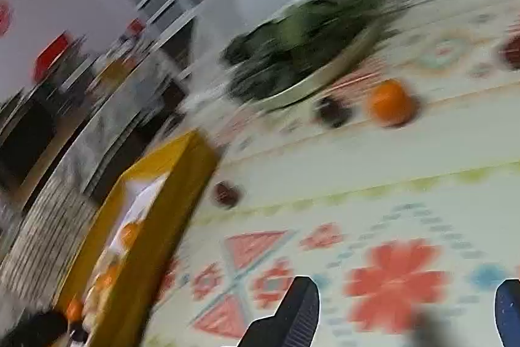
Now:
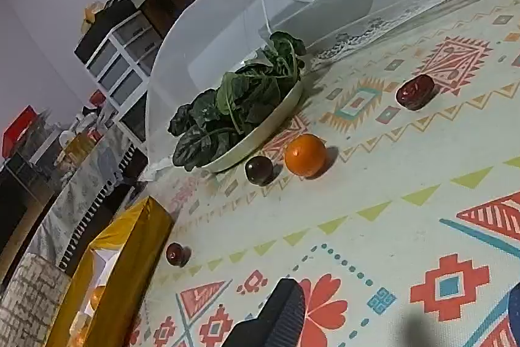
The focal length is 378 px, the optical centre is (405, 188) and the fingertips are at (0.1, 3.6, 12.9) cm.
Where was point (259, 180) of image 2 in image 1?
[330, 122]
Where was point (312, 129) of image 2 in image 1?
[391, 74]
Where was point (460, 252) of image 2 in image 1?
out of view
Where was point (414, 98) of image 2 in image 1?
[516, 59]
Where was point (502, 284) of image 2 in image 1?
out of view
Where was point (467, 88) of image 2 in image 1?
out of view
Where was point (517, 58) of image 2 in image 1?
out of view
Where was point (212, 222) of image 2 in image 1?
[269, 162]
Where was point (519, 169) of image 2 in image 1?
out of view
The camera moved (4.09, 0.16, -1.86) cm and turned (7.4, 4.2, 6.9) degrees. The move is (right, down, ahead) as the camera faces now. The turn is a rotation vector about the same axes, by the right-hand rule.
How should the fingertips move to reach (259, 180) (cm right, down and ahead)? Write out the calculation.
Match in image 1: (330, 122)
Lens distortion: too large to triangulate
Depth by eye ≈ 30.7 cm
Right of the camera ≈ -12.5 cm
Down from the camera ≈ -0.7 cm
Offset = (right, down, depth) - fingertips = (-12.5, -0.7, 30.7) - (0.1, 3.6, 12.9) = (-12.6, -4.3, 17.8) cm
Between the fingers? no
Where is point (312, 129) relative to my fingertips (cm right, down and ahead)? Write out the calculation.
Match in image 1: (391, 74)
Lens distortion: small
With the camera's turn undone = (391, 74) rotated by (-7.4, -4.2, -6.9) degrees = (354, 129)
Shift in x = 354 - 312 = 42 px
Pixels from centre = 354 - 405 = -51 px
Depth = (focal length · move right - pixels from centre · move ahead) / shift = (378 · 4.09 - (-51) · (-1.86)) / 42 = (1546.02 - 94.86) / 42 = 1451.16 / 42 = 34.6 cm
Right of the camera ≈ -8.7 cm
Down from the camera ≈ -5.6 cm
Offset = (right, down, depth) - fingertips = (-8.7, -5.6, 34.6) - (0.1, 3.6, 12.9) = (-8.8, -9.2, 21.7) cm
Between the fingers? no
